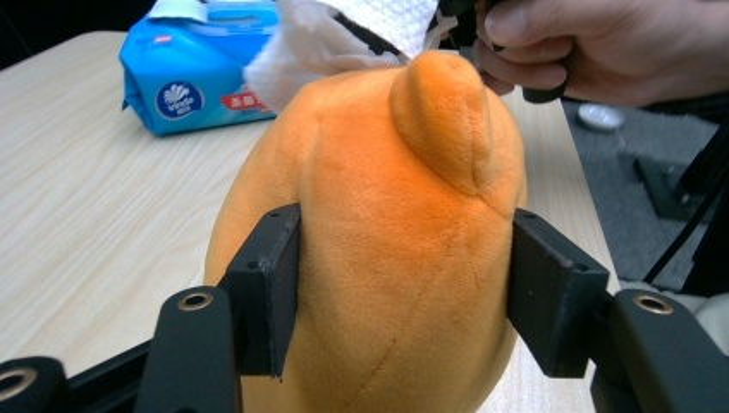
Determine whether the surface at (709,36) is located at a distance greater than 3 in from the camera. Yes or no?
yes
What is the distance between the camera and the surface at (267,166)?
4.0 in
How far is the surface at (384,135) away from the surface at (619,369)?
2.5 in
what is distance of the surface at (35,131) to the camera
12.8 in
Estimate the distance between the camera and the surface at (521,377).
6.5 in
